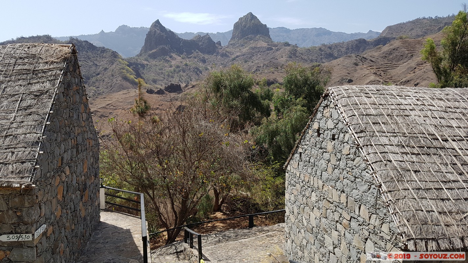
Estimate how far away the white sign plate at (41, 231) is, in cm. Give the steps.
Opposite edges: (33, 237), (46, 224)
Actual size ≈ 26.9 cm
Size in the image = √((46 − 33)² + (237 − 224)²) = 18 px
Focal length ≈ 300 px
Distance from the camera = focal length × actual size ÷ size in the image = 300 × 26.9 ÷ 18 = 448.3 cm
